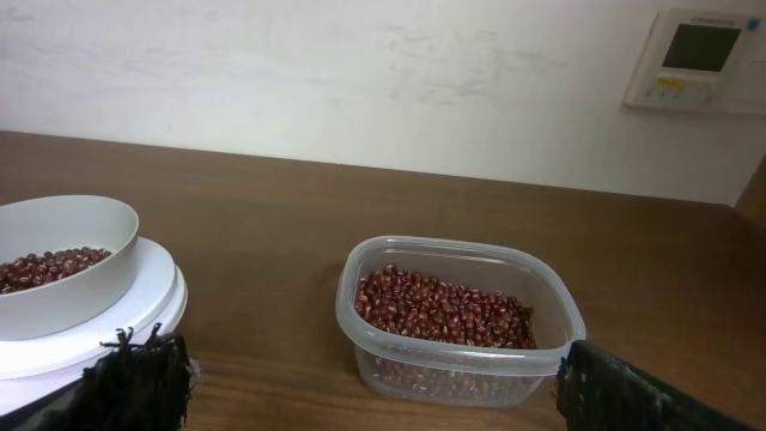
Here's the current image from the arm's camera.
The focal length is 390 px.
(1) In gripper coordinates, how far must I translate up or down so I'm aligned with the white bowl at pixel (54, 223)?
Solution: Down 6.0 cm.
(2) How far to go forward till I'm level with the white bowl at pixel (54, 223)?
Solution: ~19.9 cm.
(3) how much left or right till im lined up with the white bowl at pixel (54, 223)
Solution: Left 25.7 cm.
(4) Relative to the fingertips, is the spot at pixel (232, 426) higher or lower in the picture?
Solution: Lower.
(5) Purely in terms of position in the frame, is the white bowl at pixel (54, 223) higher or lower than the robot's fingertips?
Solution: Higher.
